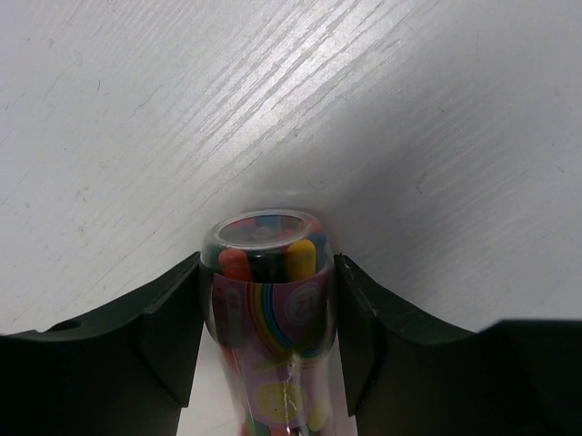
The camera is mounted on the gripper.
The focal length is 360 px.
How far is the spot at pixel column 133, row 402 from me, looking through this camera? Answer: approx. 7.6 cm
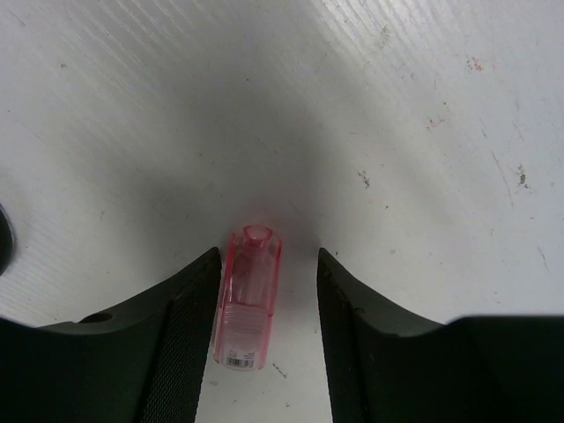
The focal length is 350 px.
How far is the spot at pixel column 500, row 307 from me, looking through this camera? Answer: approx. 17.4 cm
